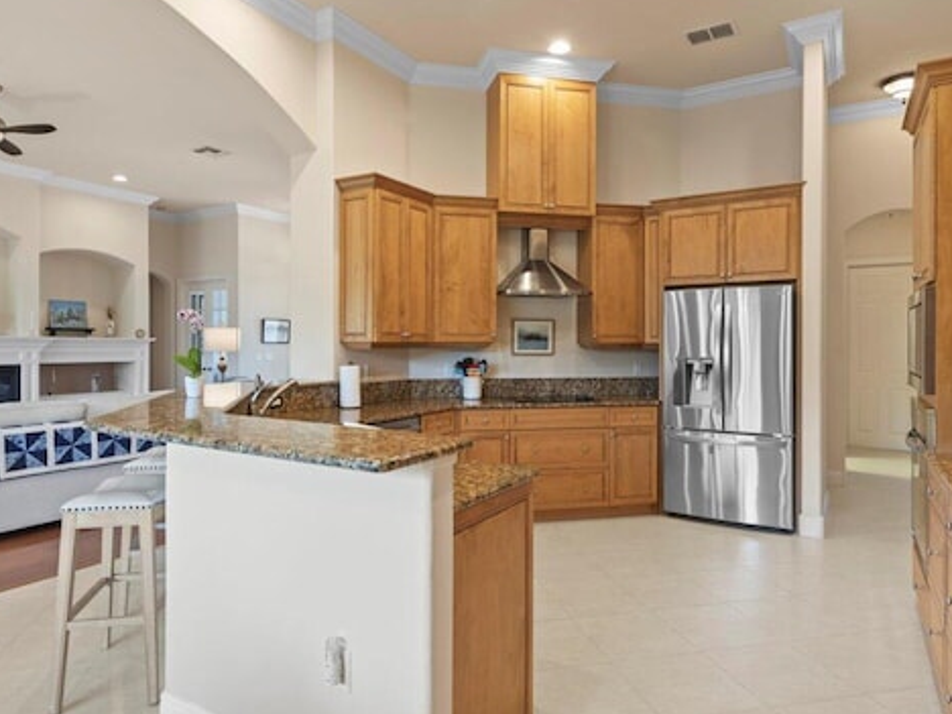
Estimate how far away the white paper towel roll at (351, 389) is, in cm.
425.0
